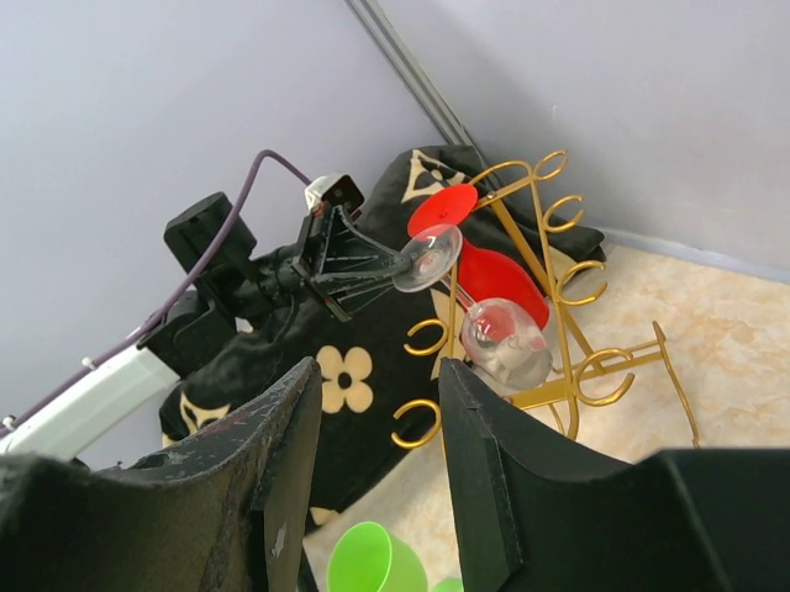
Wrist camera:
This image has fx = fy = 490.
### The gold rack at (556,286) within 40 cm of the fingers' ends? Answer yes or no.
Yes

